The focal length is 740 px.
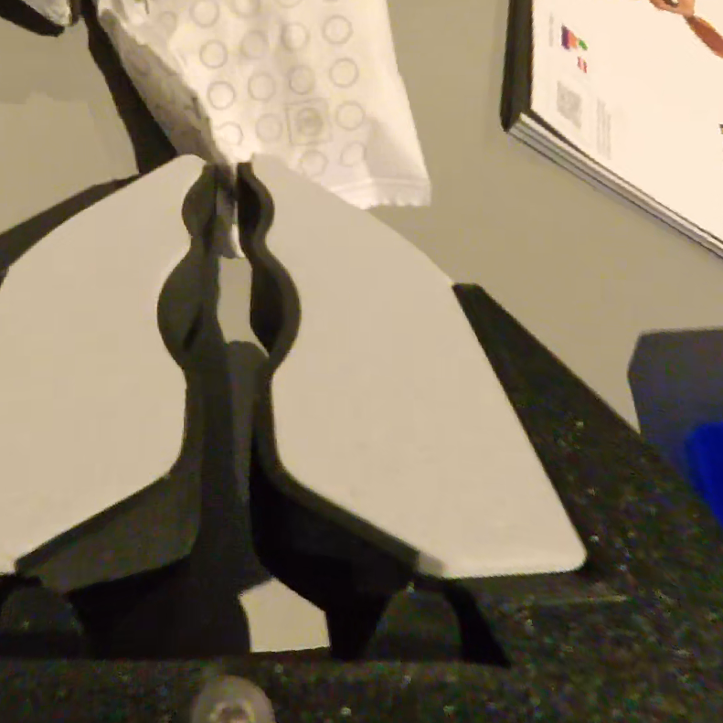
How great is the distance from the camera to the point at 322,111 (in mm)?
149

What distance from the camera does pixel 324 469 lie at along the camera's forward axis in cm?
7.5

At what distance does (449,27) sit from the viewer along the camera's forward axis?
8.49 inches

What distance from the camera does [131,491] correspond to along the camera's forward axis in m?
0.070

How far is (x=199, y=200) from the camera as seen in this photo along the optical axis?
111mm

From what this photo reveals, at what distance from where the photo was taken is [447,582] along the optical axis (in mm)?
70

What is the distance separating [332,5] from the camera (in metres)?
0.145

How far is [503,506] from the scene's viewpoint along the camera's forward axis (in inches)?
2.99

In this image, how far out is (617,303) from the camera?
0.243 meters
